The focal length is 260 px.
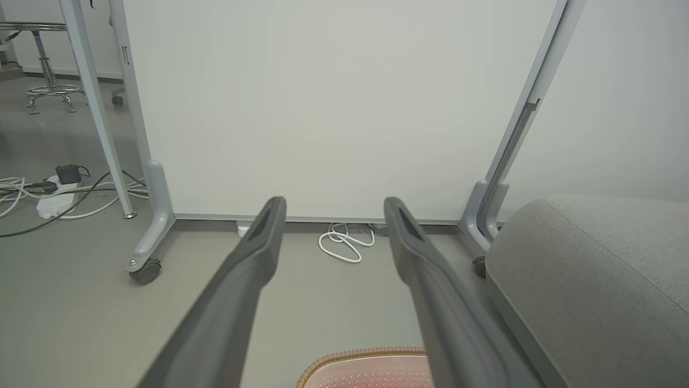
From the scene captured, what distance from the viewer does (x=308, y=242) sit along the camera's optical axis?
2.676ft

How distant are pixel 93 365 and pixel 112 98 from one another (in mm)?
2131

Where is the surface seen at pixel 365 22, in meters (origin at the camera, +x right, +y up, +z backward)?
(0.047, 0.359, -0.562)

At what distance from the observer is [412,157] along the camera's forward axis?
743mm

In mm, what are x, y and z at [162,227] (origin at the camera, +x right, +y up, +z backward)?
(-484, -107, -687)

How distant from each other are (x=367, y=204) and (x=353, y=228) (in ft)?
0.44

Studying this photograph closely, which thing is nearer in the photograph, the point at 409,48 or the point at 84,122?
the point at 409,48

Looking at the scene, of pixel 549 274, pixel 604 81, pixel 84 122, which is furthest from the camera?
pixel 84 122

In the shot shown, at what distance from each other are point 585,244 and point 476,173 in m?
0.40

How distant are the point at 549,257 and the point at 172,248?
2.954 feet

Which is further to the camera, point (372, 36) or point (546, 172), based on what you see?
point (546, 172)

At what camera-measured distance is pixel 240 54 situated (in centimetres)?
56.2

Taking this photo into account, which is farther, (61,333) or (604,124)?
(604,124)

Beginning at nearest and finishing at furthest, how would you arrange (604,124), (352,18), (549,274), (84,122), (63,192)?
(549,274) → (352,18) → (604,124) → (63,192) → (84,122)

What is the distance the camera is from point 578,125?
2.465 feet

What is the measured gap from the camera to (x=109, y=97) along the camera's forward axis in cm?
188.8

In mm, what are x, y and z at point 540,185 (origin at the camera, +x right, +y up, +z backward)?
(654, 5, -856)

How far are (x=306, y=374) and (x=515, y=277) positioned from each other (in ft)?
1.52

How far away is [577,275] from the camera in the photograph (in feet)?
1.38

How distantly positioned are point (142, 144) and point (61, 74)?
2.80m

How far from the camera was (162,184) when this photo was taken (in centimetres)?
68.0

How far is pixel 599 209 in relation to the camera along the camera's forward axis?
18.98 inches

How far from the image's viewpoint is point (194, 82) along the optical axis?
0.58 meters
